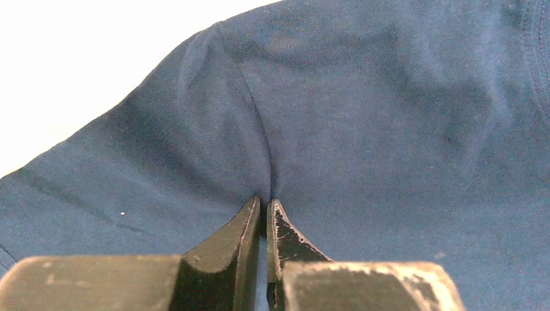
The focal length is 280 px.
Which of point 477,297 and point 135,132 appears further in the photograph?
point 477,297

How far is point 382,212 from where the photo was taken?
148 millimetres

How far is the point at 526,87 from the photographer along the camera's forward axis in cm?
13.0

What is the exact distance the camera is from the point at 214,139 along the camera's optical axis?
0.131 m

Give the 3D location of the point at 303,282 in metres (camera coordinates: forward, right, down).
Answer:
(0.031, 0.003, 0.014)

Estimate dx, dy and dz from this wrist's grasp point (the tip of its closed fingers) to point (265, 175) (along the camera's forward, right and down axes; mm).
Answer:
(-10, 1, -15)

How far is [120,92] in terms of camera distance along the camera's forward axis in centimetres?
13.0

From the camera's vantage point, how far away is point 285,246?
83 millimetres

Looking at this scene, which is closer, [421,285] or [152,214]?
[421,285]

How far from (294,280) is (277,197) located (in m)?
0.111

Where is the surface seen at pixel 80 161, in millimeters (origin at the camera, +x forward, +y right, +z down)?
(137, -98, 2)

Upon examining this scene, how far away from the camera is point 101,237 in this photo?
0.502 ft

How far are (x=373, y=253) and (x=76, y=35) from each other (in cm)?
18.2

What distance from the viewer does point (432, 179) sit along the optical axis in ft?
0.465

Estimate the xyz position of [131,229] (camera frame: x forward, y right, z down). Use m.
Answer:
(0.151, -0.080, 0.040)

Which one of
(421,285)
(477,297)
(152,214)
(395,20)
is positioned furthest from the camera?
(477,297)

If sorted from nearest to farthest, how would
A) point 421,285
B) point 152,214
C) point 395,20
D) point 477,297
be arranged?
point 421,285
point 395,20
point 152,214
point 477,297

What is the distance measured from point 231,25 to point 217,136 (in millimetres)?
49

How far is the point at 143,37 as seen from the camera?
0.123 m

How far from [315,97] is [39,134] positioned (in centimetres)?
13.4

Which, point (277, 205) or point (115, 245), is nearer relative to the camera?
point (277, 205)

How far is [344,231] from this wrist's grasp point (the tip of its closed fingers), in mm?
46

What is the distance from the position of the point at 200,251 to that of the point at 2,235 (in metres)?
0.150

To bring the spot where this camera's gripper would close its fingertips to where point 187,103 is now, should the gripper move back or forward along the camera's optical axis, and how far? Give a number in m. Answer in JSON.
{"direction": "back", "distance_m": 0.021}

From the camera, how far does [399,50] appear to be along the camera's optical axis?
4.86 inches

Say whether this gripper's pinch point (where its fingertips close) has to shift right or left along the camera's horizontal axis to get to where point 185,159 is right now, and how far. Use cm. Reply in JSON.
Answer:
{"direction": "left", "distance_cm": 3.8}

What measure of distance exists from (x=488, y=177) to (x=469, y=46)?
0.220 ft
